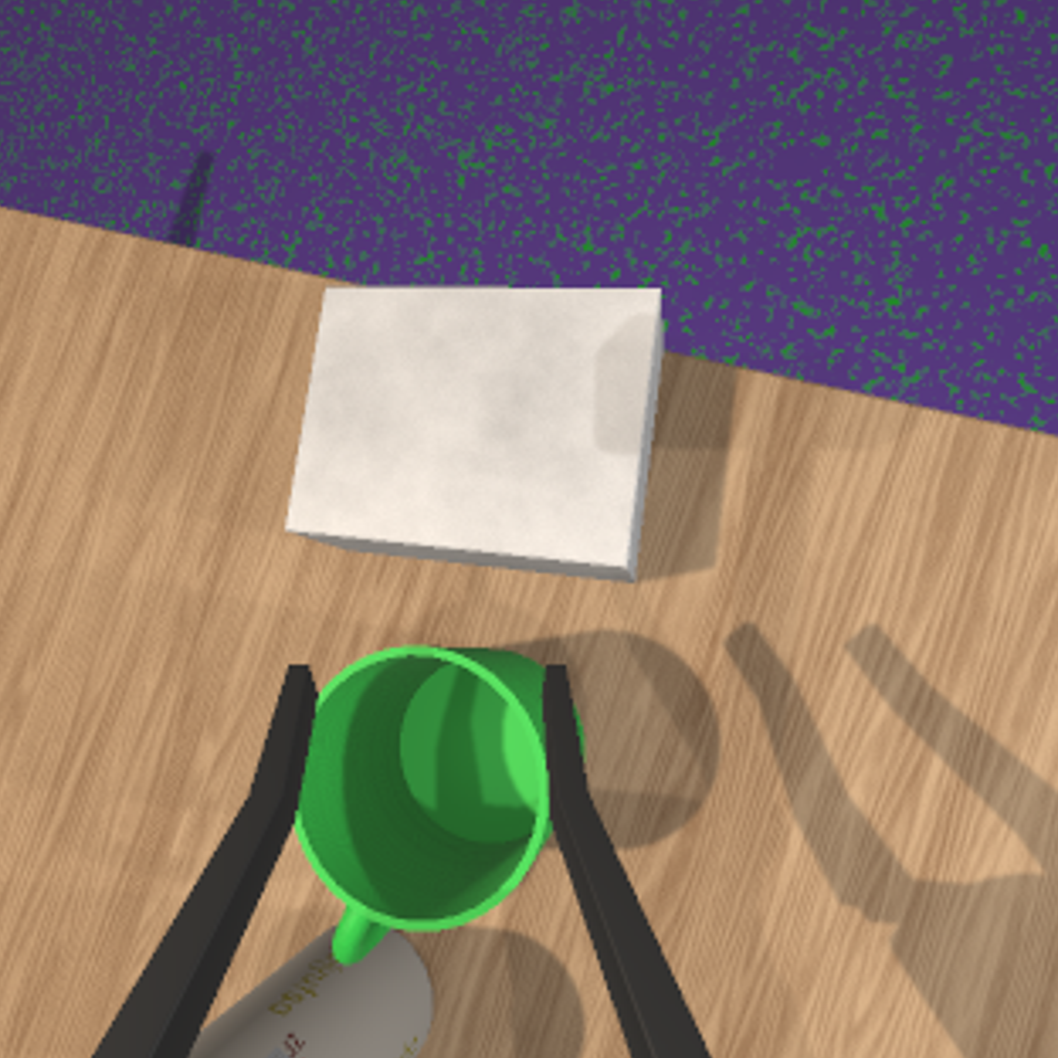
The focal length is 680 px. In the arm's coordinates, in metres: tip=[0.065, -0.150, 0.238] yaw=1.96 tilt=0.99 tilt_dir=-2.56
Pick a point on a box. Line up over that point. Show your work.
Box: at (483, 425)
Going straight down, the gripper lands at: (554, 666)
Gap right in the image ~ -0.017 m
Gap up in the image ~ 0.095 m
Image right, in the arm's axes = (cos(yaw), sin(yaw)) = (cos(1.96), sin(1.96)) = (-0.379, 0.925)
Image up, in the arm's axes = (-sin(yaw), cos(yaw)) = (-0.925, -0.379)
Move = gap right * image right + gap up * image up = -0.017 * (-0.379, 0.925) + 0.095 * (-0.925, -0.379) = (-0.081, -0.052) m
New position = tip + move = (0.065, -0.150) + (-0.081, -0.052) = (-0.016, -0.202) m
Distance to move = sqrt((-0.081)**2 + (-0.052)**2) = 0.096 m
Lined up already (within 0.02 m)? 0.096 >= 0.02, so no
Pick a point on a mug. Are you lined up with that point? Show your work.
Mug: at (425, 788)
Going straight down, the gripper lands at: (554, 666)
Gap right in the image ~ -0.059 m
Gap up in the image ~ -0.056 m
Image right, in the arm's axes = (cos(yaw), sin(yaw)) = (cos(1.96), sin(1.96)) = (-0.379, 0.925)
Image up, in the arm's axes = (-sin(yaw), cos(yaw)) = (-0.925, -0.379)
Move = gap right * image right + gap up * image up = -0.059 * (-0.379, 0.925) + (-0.056) * (-0.925, -0.379) = (0.074, -0.033) m
New position = tip + move = (0.065, -0.150) + (0.074, -0.033) = (0.139, -0.183) m
Distance to move = sqrt(0.074**2 + (-0.033)**2) = 0.081 m
Lined up (within 0.02 m)? 0.081 >= 0.02, so no
